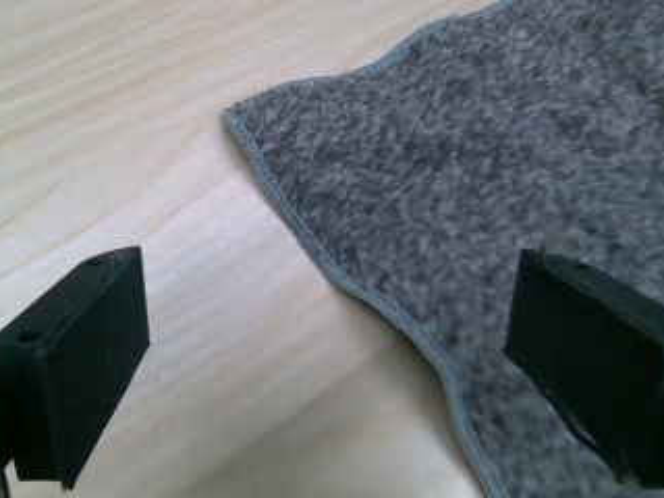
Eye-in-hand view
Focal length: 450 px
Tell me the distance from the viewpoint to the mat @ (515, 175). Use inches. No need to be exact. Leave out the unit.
7
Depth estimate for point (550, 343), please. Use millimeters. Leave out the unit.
89
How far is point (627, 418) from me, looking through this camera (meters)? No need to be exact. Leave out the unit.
0.07
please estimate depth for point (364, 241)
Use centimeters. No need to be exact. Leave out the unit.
16
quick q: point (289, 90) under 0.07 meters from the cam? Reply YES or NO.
NO
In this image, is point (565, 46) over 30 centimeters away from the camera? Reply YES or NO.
NO
